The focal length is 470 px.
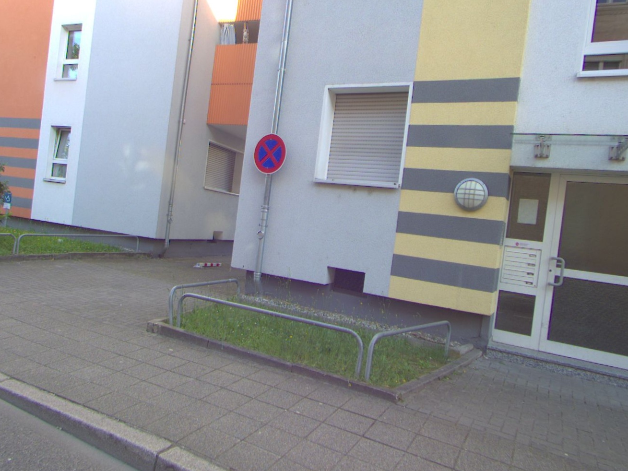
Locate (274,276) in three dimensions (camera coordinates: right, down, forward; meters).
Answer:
(-0.62, 0.63, 7.39)

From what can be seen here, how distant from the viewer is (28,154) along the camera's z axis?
13.2m

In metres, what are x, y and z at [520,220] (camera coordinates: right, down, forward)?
(2.60, -0.18, 6.23)

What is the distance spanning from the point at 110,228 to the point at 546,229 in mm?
10176

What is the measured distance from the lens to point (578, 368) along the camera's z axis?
5.58m

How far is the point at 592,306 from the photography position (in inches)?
233

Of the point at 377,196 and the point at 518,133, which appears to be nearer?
the point at 518,133

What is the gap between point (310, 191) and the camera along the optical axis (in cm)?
700

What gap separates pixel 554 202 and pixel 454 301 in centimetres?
168

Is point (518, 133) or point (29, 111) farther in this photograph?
point (29, 111)

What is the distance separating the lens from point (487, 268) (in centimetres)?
596

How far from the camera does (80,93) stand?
1255 cm

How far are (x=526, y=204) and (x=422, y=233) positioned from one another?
4.35 feet

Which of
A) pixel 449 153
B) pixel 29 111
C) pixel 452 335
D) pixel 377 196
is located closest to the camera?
pixel 452 335

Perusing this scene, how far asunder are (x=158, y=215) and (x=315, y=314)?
6.42 metres

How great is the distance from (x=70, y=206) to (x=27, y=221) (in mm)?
1976

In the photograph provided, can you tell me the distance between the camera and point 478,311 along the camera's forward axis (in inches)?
235

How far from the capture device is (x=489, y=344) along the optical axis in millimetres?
6052

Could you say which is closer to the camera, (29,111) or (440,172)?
(440,172)

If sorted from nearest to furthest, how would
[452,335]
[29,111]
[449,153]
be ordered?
1. [452,335]
2. [449,153]
3. [29,111]

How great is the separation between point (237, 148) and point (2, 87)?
736 centimetres

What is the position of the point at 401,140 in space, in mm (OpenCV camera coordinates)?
(1203, -1271, 6721)

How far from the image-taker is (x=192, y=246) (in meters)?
13.4
